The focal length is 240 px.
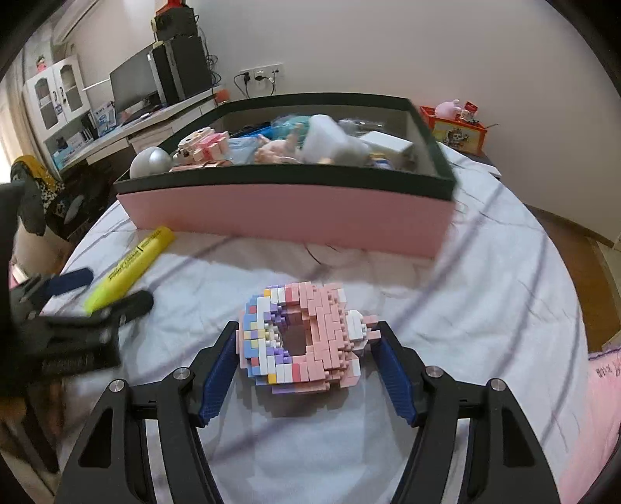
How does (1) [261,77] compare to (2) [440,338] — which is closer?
(2) [440,338]

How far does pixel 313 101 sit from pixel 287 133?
0.268ft

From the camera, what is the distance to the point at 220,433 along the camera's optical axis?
89mm

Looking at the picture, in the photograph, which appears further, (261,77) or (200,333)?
(261,77)

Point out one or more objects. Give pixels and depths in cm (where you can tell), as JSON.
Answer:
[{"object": "pink box", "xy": [288, 213], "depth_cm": 14.6}, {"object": "brick donut", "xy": [300, 338]}, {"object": "striped bedcover", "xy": [485, 302], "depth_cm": 11.4}]

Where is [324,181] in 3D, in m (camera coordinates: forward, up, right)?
(0.124, 0.046, 0.011)

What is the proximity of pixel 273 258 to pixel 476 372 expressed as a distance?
0.460ft

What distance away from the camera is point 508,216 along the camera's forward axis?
0.16 m

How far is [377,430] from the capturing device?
85 millimetres

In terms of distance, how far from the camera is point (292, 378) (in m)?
0.08

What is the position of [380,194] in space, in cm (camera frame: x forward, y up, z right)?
(12.0, 3.8, 4.0)

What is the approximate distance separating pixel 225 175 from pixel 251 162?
92 mm

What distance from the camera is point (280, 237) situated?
0.16 meters

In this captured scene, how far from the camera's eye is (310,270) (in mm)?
148

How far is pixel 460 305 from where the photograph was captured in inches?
4.59

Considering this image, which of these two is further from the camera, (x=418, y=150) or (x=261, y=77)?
(x=261, y=77)

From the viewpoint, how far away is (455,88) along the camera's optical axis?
2.610 ft

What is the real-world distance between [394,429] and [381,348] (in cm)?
4.0
